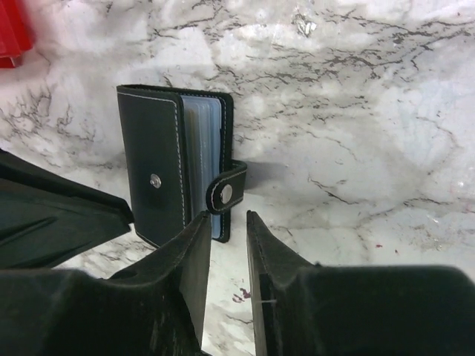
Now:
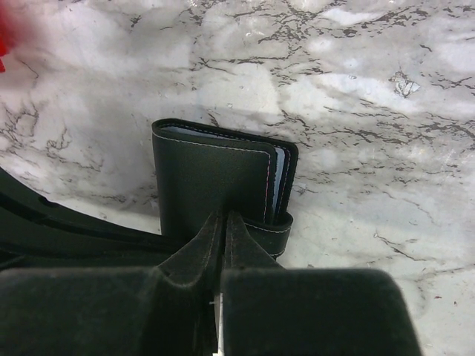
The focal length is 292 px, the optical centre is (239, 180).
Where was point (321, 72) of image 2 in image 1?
[240, 25]
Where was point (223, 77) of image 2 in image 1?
[171, 43]
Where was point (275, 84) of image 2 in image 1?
[208, 42]
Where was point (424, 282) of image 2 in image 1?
[363, 228]
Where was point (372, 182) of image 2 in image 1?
[296, 122]
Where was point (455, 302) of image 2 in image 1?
[396, 251]
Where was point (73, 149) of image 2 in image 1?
[75, 123]
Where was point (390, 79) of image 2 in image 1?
[292, 22]
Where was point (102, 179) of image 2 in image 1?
[95, 149]
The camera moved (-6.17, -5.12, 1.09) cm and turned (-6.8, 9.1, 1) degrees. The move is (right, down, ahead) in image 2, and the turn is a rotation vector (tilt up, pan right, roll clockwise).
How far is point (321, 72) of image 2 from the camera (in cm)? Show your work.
In image 1: (240, 25)
Lens distortion: small
With the camera's turn undone = (240, 25) rotated by (6.8, -9.1, -1) degrees = (188, -25)
Disparity in x = 188 - 321 = -133 px
Pixels from centre = 188 - 239 = -51 px
Depth = (focal length × move right - pixels from centre × move ahead) / disparity = (292 × (-6.17) - (-51) × 1.09) / (-133) = (-1801.64 - (-55.59)) / (-133) = -1746.05 / (-133) = 13.1 cm
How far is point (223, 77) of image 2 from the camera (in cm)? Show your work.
In image 1: (171, 43)
Lens distortion: small
With the camera's turn undone = (171, 43) rotated by (6.8, -9.1, -1) degrees = (110, -9)
Disparity in x = 110 - 223 = -113 px
Pixels from centre = 110 - 239 = -129 px
Depth = (focal length × move right - pixels from centre × move ahead) / disparity = (292 × (-6.17) - (-129) × 1.09) / (-113) = (-1801.64 - (-140.61)) / (-113) = -1661.03 / (-113) = 14.7 cm
